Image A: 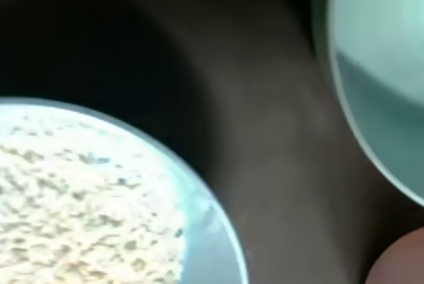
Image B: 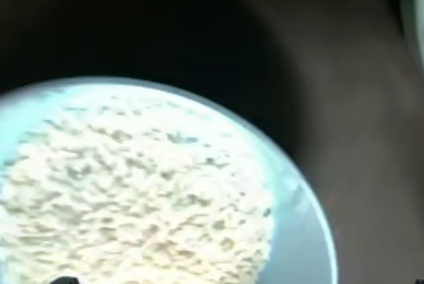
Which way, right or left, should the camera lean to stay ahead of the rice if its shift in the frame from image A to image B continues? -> right
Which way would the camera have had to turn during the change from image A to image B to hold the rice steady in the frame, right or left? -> right
